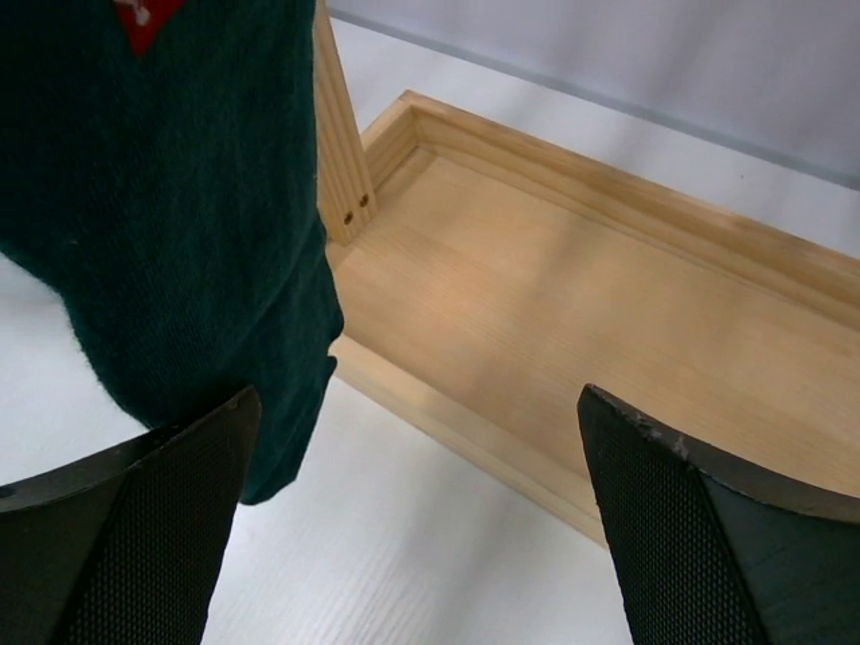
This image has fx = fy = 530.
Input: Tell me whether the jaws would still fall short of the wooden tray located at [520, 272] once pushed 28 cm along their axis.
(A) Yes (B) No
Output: B
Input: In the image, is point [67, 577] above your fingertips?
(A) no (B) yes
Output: A
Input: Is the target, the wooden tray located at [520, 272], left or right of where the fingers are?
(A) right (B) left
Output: A
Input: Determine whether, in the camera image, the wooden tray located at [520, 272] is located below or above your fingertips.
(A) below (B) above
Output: B
